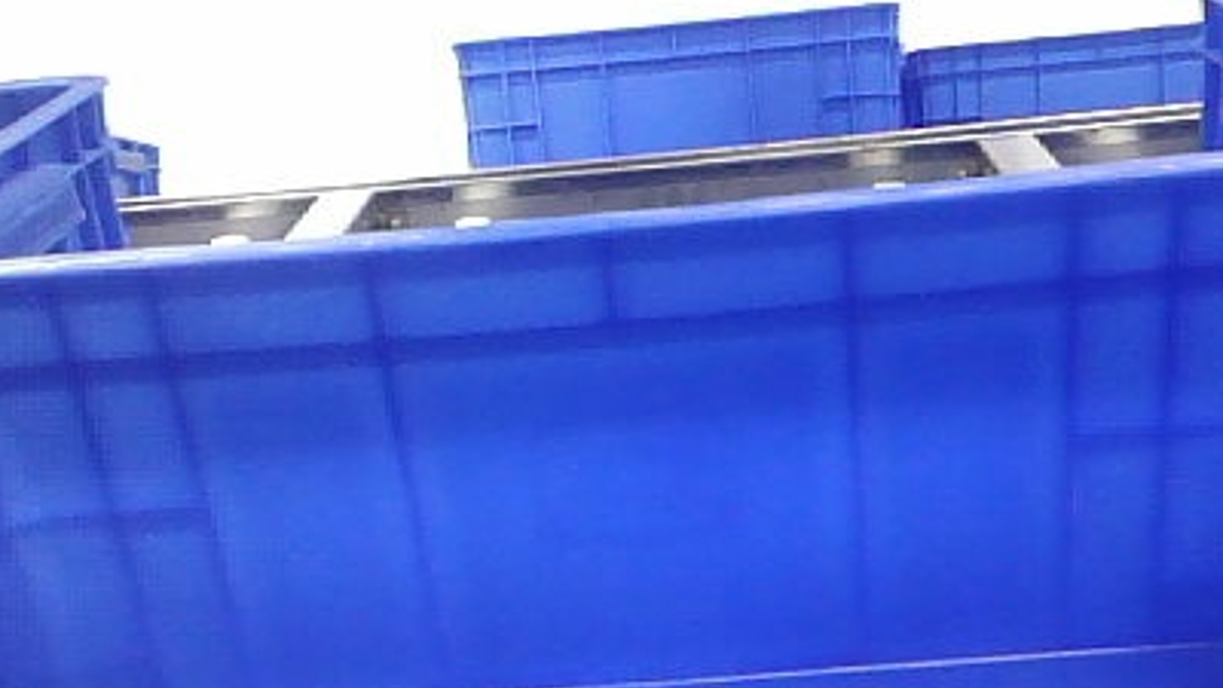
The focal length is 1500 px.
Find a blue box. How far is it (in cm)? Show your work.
Location: (768, 77)
Opposite edges: (465, 106), (897, 66)
Size in the image = sqrt((897 - 465)^2 + (106 - 66)^2) = 434 px
True size ≈ 42.3 cm
Depth = focal length * true size / size in the image = 1500 * 42.3 / 434 = 146.2 cm
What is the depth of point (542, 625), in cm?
48.8
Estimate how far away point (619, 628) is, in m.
0.489
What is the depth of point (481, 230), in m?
0.438
